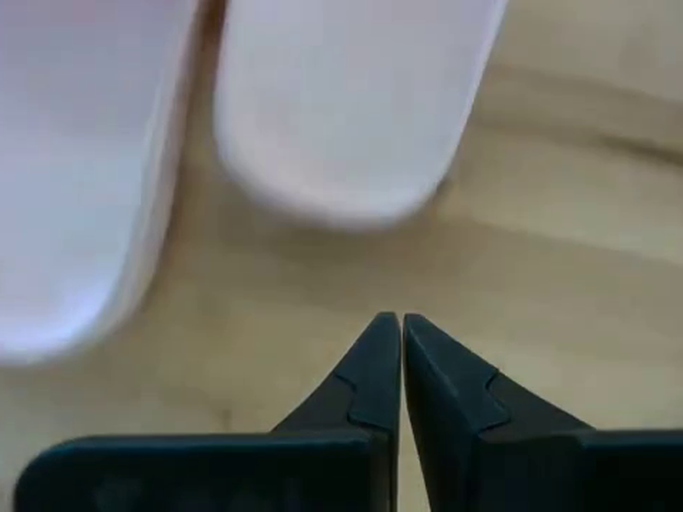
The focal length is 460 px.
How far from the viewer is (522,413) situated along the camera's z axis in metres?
0.062

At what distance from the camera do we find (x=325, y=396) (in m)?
0.067

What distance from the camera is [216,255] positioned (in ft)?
0.576

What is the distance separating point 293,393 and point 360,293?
48mm

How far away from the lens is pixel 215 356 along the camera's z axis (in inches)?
7.15

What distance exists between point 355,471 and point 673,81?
20.3 cm

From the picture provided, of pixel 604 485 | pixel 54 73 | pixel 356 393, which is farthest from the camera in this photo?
pixel 54 73

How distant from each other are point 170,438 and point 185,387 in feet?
0.520

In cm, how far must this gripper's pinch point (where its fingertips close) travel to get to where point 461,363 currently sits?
3.0

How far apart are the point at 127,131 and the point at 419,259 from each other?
0.379 ft

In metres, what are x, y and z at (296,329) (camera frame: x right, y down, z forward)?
(-0.017, 0.028, 0.181)

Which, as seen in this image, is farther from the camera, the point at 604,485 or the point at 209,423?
the point at 209,423

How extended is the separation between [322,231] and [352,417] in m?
0.119

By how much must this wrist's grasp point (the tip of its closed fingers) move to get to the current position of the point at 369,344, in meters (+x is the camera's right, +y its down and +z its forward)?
(-0.012, -0.002, -0.022)

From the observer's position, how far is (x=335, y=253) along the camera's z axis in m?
0.177

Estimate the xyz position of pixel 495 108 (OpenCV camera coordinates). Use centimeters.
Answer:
(5.8, -5.5, 17.0)

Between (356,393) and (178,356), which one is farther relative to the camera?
(178,356)

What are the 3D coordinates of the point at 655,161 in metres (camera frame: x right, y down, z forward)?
(0.123, -0.037, 0.175)

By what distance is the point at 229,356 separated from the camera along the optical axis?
0.182m

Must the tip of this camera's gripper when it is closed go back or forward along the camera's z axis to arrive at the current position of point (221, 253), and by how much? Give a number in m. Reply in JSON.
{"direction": "forward", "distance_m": 0.067}

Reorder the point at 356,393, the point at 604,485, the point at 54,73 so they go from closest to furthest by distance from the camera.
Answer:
the point at 604,485
the point at 356,393
the point at 54,73

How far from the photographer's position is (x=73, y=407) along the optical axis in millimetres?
183

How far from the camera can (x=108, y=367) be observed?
181 mm

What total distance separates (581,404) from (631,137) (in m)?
0.111

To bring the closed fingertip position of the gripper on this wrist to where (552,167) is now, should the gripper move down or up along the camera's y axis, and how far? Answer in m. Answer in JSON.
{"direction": "up", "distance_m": 0.053}

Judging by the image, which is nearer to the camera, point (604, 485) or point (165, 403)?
point (604, 485)

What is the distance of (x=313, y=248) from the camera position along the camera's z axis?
6.94 inches
